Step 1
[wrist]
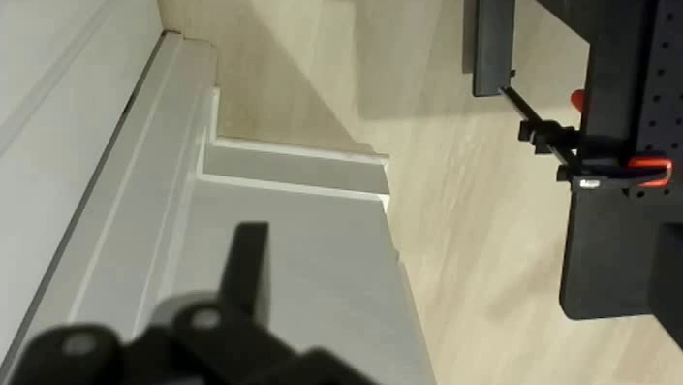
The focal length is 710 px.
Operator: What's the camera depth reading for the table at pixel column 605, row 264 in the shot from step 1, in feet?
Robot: 2.4 ft
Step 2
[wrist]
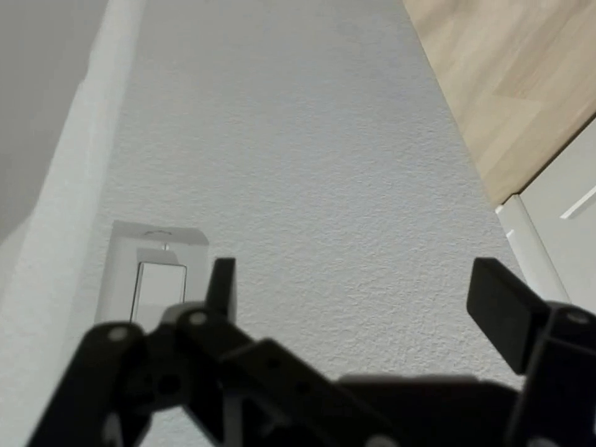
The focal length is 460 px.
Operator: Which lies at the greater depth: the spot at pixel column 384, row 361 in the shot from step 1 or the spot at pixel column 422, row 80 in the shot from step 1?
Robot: The spot at pixel column 422, row 80 in the shot from step 1
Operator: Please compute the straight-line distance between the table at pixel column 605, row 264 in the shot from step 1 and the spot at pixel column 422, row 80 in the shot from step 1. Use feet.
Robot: 2.5 ft
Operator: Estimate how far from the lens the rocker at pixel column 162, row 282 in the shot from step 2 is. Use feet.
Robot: 1.0 ft
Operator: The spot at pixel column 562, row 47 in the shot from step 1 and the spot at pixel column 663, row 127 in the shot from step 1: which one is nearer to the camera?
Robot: The spot at pixel column 663, row 127 in the shot from step 1
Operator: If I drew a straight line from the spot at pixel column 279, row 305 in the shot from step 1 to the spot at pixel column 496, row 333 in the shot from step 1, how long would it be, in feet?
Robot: 3.0 ft
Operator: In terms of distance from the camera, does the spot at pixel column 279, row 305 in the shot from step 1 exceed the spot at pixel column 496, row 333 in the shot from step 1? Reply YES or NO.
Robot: NO
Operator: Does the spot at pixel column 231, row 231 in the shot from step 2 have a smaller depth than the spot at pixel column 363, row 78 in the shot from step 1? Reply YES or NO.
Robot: YES
